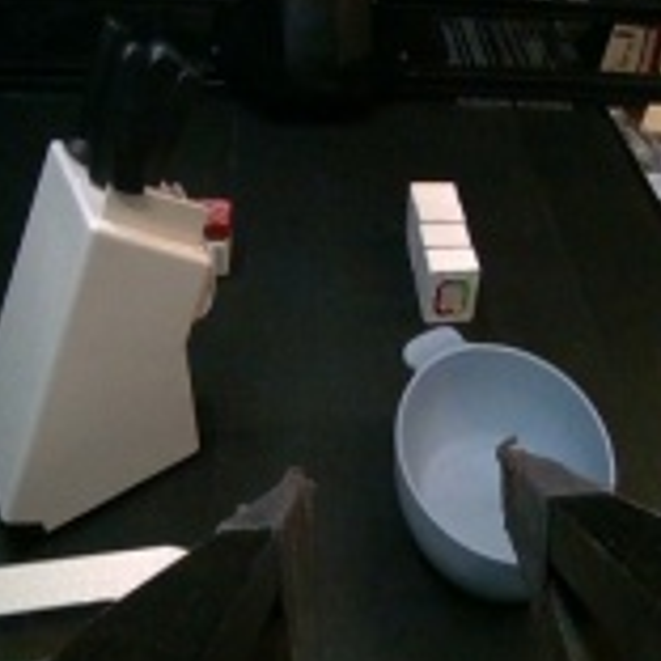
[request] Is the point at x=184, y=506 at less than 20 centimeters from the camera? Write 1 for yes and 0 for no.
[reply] 0
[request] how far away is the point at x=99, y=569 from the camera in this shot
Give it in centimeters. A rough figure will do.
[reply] 34
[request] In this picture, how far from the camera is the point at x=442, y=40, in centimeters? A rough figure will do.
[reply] 77
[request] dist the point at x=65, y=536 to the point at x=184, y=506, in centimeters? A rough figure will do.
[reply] 6
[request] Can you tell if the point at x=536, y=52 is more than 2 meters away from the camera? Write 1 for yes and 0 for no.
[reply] 0
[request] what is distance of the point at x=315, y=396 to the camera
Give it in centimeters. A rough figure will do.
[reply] 44
